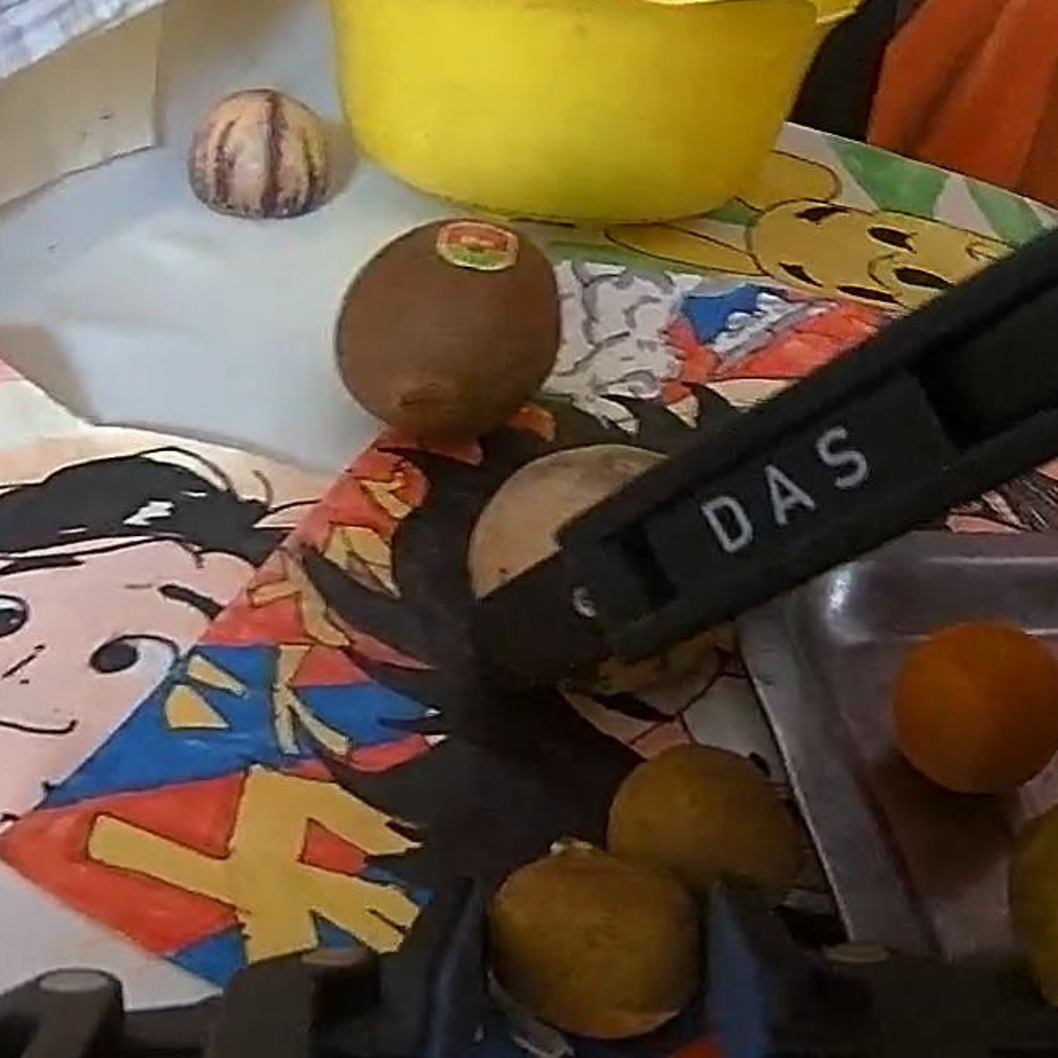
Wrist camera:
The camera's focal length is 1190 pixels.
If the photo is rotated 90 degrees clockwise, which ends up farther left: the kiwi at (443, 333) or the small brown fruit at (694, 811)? the small brown fruit
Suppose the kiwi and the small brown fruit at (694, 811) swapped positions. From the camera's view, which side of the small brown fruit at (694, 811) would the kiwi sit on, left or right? right
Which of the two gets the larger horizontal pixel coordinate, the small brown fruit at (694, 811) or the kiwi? the small brown fruit
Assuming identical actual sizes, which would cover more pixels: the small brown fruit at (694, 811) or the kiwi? the small brown fruit
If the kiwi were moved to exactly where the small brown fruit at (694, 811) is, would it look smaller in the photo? no
